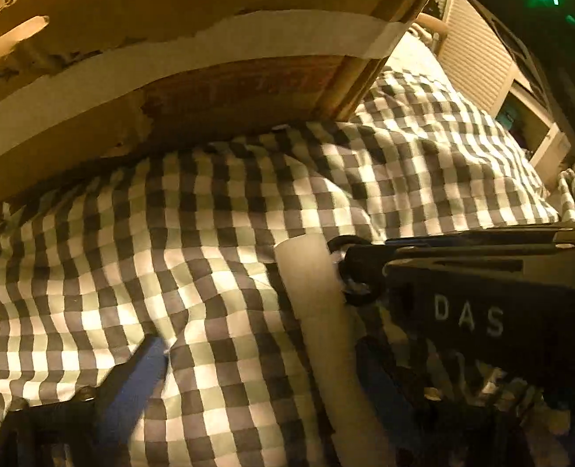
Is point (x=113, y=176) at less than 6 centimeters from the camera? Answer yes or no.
no
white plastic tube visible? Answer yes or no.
yes
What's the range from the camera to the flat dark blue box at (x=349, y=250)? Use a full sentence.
I'd need a view that shows the flat dark blue box, and this one doesn't.
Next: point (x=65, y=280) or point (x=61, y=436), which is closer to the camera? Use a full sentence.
Of point (x=65, y=280) and point (x=61, y=436), the shallower in depth is point (x=61, y=436).
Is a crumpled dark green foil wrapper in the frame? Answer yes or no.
no
